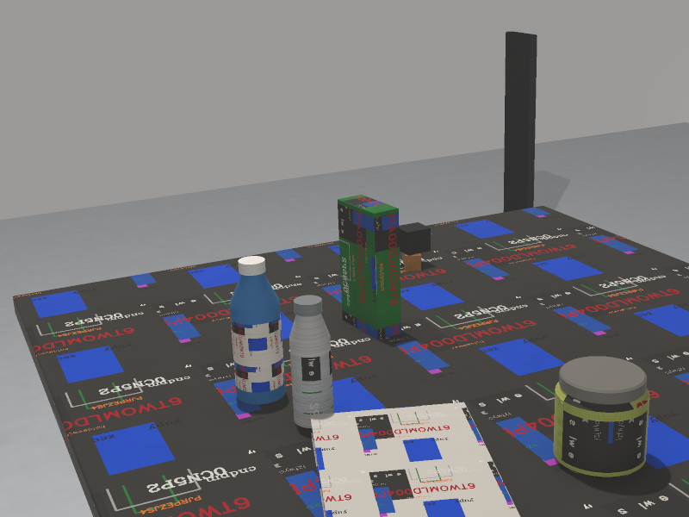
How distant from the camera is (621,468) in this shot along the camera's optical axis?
96.3cm

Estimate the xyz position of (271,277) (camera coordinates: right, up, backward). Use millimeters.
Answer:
(-112, -30, -1562)

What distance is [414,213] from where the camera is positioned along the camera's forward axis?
16.810 ft

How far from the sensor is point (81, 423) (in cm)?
112.5

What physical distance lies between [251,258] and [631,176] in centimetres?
486.1

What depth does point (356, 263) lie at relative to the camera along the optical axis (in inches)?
52.03

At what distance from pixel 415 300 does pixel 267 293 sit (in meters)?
0.372

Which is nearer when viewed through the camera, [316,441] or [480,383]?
[316,441]

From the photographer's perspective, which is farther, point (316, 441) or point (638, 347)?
point (638, 347)

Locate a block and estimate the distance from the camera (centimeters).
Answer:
(414, 239), 155.3 centimeters

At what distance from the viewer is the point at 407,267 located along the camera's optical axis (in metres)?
1.562

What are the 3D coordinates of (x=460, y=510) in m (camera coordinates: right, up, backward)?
(0.102, -0.222, -0.892)

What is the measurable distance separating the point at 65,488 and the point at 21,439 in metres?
0.356

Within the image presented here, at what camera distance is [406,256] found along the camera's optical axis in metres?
1.556

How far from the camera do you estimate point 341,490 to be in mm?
931

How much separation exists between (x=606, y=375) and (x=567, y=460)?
0.300ft

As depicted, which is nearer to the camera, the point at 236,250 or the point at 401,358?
the point at 401,358

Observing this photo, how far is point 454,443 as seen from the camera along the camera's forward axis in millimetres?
1006
